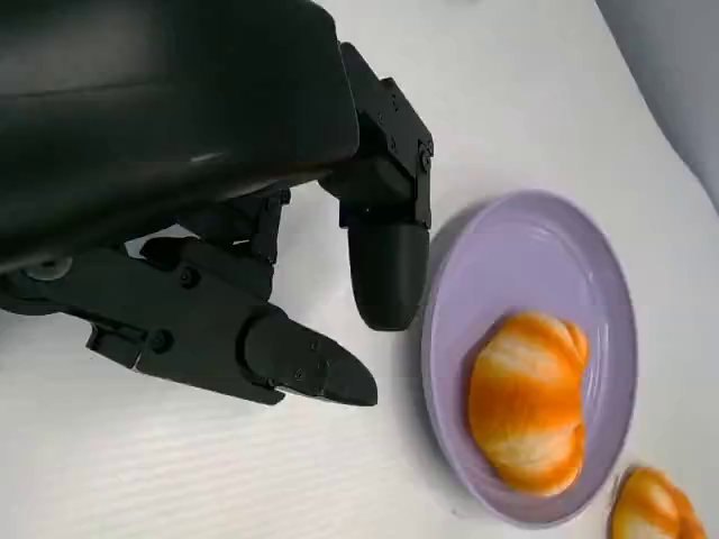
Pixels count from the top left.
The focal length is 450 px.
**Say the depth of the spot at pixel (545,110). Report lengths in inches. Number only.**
12.6

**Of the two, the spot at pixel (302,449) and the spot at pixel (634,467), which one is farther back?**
spot at pixel (634,467)

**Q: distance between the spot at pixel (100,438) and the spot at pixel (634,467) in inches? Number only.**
14.7

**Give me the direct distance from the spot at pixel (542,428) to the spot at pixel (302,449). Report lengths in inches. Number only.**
4.6

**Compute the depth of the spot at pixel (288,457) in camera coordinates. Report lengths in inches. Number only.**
7.9

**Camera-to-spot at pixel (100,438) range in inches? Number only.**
6.4

